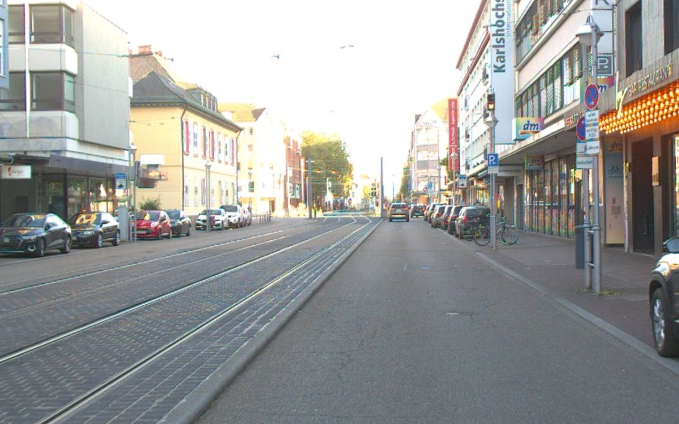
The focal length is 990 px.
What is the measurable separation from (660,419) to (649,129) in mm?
20336

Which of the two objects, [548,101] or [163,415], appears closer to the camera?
[163,415]

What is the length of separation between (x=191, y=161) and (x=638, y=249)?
55299 millimetres

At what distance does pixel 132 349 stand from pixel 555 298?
797 centimetres

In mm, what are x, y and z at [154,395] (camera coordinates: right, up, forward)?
(-1376, -1310, 7591)

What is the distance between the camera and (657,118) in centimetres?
2438

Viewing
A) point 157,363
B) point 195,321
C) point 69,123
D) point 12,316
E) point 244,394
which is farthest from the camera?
point 69,123

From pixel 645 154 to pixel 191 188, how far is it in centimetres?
5514

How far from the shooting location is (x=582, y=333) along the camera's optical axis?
1158 cm

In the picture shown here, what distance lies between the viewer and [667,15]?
77.0 feet

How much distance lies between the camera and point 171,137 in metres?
76.0

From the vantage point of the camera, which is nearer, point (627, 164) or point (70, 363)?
point (70, 363)

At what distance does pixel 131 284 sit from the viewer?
1878 cm

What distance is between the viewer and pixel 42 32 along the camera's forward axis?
56.8 metres

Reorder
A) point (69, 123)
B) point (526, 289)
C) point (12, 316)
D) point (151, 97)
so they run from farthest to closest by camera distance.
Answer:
1. point (151, 97)
2. point (69, 123)
3. point (526, 289)
4. point (12, 316)

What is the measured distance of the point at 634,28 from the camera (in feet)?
90.3

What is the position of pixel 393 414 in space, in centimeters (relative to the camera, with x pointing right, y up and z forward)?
(39, -140, 719)

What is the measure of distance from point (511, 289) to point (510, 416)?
1086cm

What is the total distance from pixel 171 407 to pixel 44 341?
4.50 metres

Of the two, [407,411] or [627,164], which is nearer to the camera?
[407,411]

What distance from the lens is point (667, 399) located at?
307 inches

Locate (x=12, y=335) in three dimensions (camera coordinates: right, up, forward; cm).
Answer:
(-368, -134, 1161)

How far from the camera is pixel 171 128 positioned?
7597 cm
